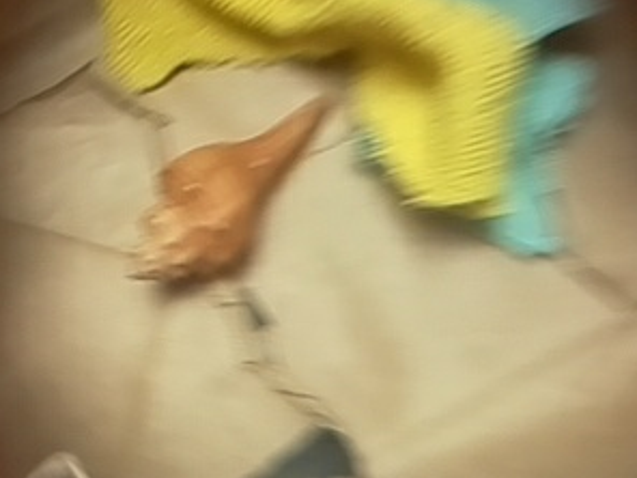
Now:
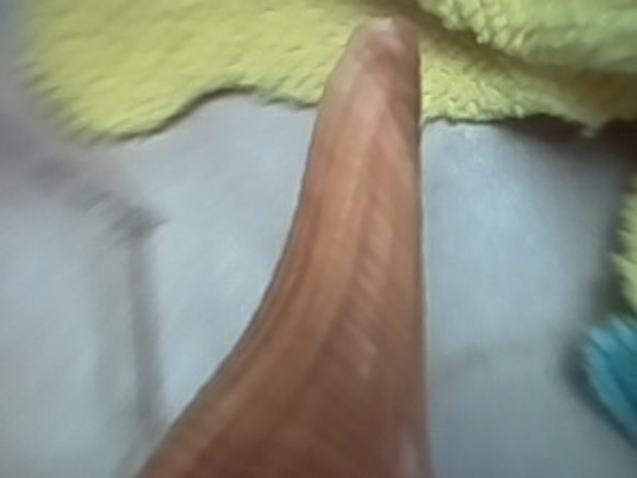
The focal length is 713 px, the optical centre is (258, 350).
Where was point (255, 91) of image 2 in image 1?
[196, 62]
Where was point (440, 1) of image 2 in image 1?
[260, 13]
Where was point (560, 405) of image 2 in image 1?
[342, 165]
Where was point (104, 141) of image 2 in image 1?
[138, 92]
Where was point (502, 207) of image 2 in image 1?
[304, 91]
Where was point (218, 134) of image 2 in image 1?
[184, 82]
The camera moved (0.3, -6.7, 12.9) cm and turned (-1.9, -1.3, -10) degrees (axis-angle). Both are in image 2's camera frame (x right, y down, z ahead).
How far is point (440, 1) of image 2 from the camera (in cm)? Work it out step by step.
In image 1: (260, 13)
Lens distortion: too large to triangulate
Depth ≈ 8.1 cm
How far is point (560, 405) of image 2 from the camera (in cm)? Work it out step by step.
In image 1: (342, 165)
Lens distortion: small
With the camera's turn undone = (342, 165) rotated by (1.9, 1.3, 10) degrees = (393, 158)
Disparity in y = 158 − 405 = -247 px
Pixels from centre = 158 − 350 = -192 px
Depth = (focal length × move down − pixels from centre × move ahead) / disparity = (713 × (-6.7) − (-192) × 12.9) / (-247) = (-4777.1 − (-2476.8)) / (-247) = -2300.3 / (-247) = 9.3 cm
